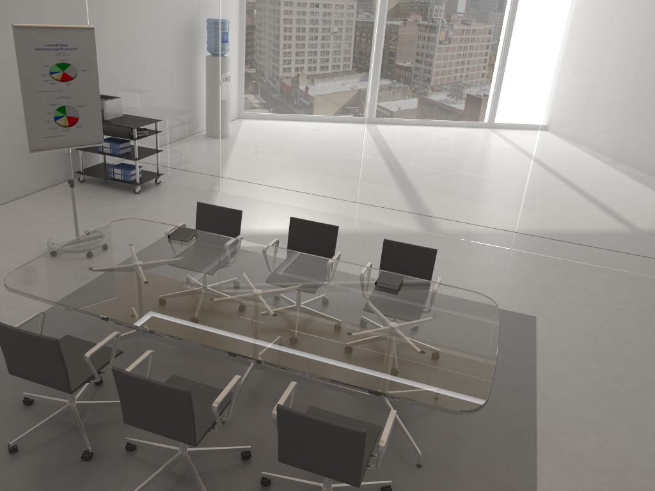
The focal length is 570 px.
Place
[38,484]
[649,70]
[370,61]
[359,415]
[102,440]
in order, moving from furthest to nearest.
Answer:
1. [370,61]
2. [649,70]
3. [359,415]
4. [102,440]
5. [38,484]

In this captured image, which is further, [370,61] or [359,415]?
[370,61]

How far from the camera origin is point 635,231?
19.7ft

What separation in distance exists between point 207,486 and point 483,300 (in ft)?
6.80

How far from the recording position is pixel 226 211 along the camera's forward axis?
15.7 feet

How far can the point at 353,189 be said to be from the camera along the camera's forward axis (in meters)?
6.87

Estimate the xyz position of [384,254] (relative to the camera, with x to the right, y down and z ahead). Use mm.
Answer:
(443, 73, 4438)

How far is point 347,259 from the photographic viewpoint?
5.92m

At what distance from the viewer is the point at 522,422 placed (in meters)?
3.79

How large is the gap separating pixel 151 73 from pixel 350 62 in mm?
2637

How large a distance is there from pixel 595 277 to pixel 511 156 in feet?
5.10

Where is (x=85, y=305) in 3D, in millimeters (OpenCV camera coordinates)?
(-1428, 353, 3347)

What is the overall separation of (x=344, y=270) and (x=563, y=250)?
340 centimetres

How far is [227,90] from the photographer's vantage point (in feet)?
22.7

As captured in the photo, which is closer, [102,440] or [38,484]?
[38,484]

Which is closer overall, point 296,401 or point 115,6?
point 296,401

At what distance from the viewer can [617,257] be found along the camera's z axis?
6.17 metres

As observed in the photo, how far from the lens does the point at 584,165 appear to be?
5.94 metres

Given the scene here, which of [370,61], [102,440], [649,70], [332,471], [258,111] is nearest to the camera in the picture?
[332,471]

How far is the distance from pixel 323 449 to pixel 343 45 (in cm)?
486

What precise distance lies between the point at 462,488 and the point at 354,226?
3908mm

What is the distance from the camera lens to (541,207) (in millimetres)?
6234

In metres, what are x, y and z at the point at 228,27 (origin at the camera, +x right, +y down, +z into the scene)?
(-1.16, -2.55, 6.63)
